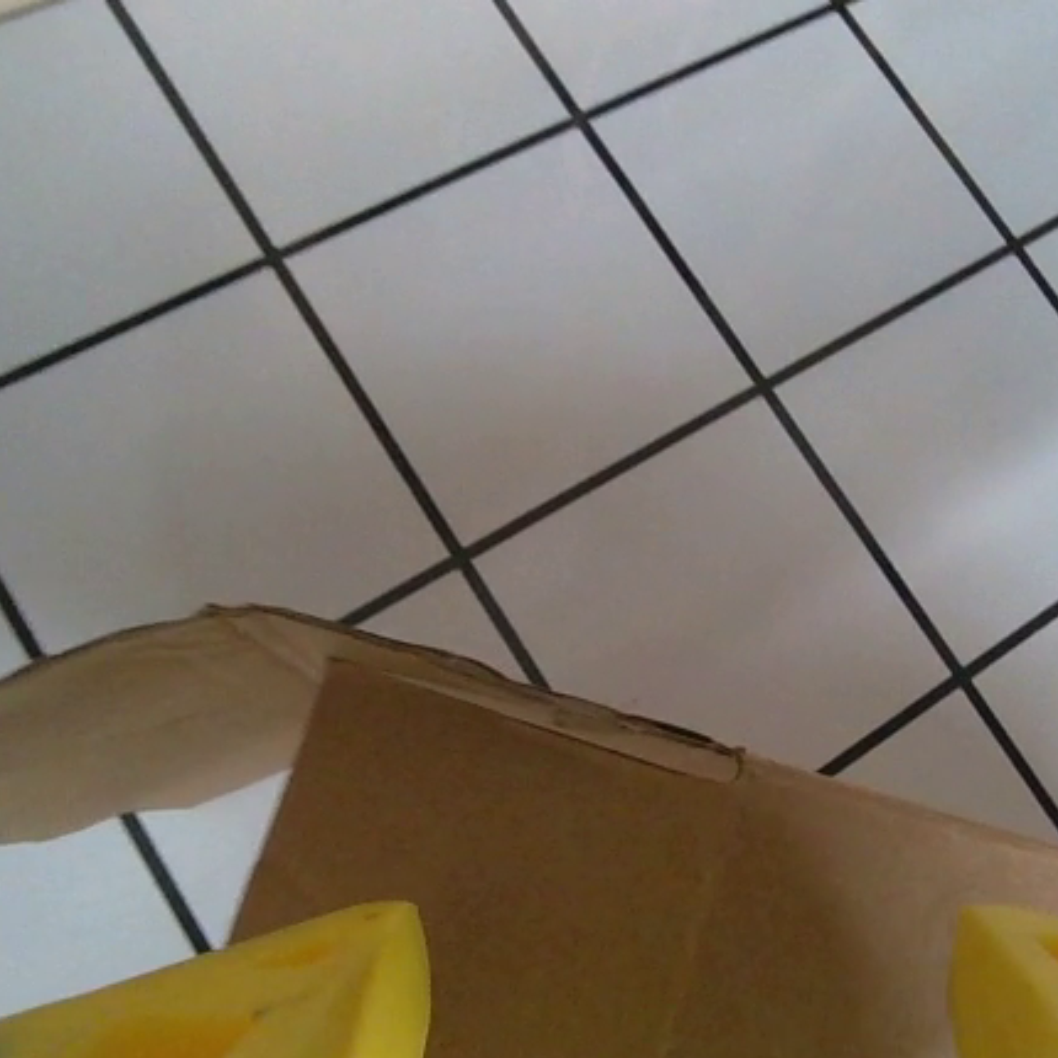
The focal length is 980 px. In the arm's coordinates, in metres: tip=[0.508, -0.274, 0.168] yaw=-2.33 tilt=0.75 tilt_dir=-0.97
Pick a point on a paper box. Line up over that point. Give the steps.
Paper box: at (700, 862)
Spot straight below the gripper: (672, 944)
Error right in the picture ≈ 0.002 m
Error up in the picture ≈ 0.009 m
Picture right, in the arm's axes = (cos(yaw), sin(yaw)) = (cos(-2.33), sin(-2.33)) = (-0.688, -0.725)
Picture up, in the arm's axes = (-sin(yaw), cos(yaw)) = (0.725, -0.688)
Move = error right · picture right + error up · picture up = 0.002 · (-0.688, -0.725) + 0.009 · (0.725, -0.688) = (0.005, -0.008) m
New position = tip + move = (0.508, -0.274) + (0.005, -0.008) = (0.513, -0.282) m
Length of the move = √(0.005² + (-0.008)²) = 0.009 m
Lined up before the move (within 0.02 m)? 0.009 < 0.02, so yes
